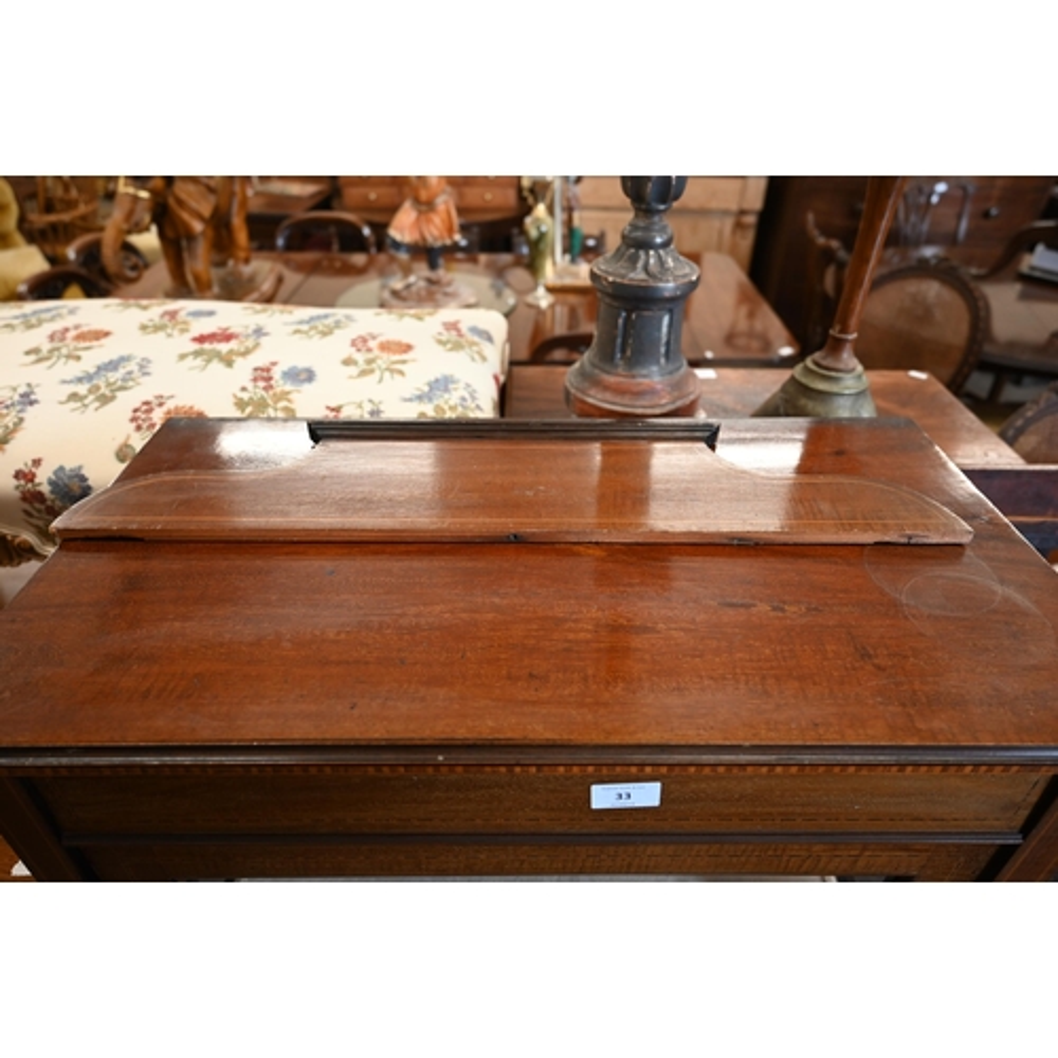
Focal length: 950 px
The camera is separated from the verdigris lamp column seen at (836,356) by 92.5cm.
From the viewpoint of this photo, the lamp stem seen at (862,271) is 89.0cm away.
